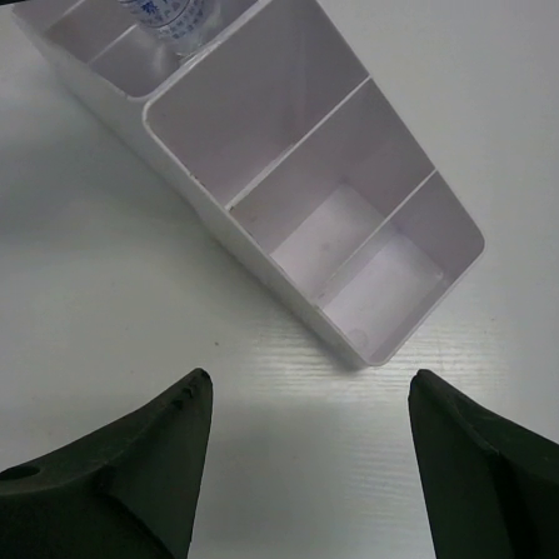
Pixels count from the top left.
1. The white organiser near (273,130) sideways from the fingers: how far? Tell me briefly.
Probably 23 millimetres left.
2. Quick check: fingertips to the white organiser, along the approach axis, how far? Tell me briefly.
Around 196 millimetres to go.
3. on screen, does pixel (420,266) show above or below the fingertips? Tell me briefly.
In the picture, pixel (420,266) is above the fingertips.
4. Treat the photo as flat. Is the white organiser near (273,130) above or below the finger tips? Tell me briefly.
In the photo, the white organiser near (273,130) is above the finger tips.
